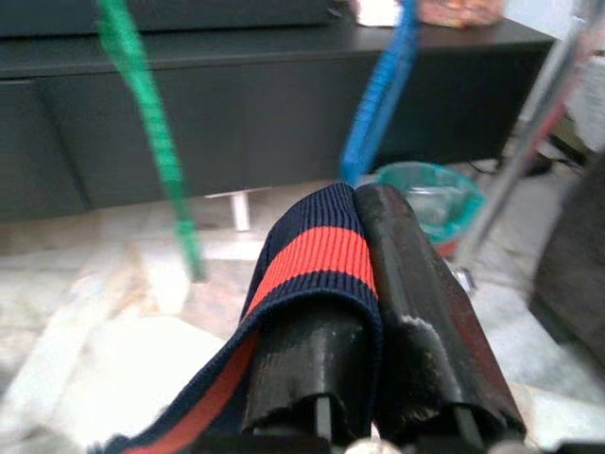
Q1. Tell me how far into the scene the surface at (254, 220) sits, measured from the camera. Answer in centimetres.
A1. Its depth is about 121.5cm.

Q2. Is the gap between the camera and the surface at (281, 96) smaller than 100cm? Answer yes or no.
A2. Yes.

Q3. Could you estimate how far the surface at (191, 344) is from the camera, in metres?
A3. Roughly 0.903m from the viewpoint.

